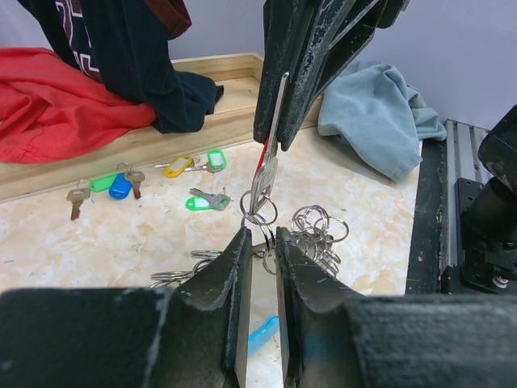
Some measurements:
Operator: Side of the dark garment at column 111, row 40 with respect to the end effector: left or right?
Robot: Left.
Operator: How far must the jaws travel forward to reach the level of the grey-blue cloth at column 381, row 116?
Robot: 31.4 cm.
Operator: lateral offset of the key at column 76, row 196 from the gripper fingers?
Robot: Left: 22.3 cm.
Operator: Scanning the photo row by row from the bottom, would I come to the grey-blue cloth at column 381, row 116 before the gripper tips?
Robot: No.
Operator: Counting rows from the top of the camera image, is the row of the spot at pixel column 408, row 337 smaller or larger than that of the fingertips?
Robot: Larger.
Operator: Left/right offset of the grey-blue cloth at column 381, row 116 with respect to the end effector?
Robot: Right: 17.5 cm.
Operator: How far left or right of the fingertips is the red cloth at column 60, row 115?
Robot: Left: 23.2 cm.
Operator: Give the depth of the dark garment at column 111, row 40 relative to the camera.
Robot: 31.8 cm.
